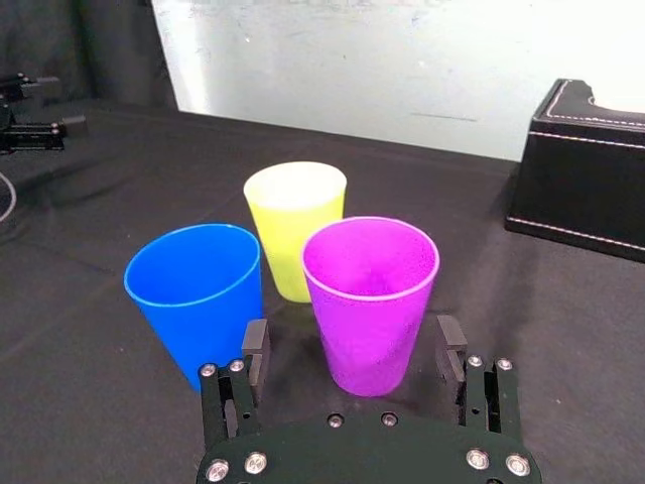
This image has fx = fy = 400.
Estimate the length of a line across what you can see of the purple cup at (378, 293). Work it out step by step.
True size ≈ 9.1 cm
Edges: (360, 217), (400, 380)
Size in pixels = √((400 - 360)² + (380 - 217)²) = 168 px
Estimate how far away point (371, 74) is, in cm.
74.4
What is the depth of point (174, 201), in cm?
41.4
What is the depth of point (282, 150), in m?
0.51
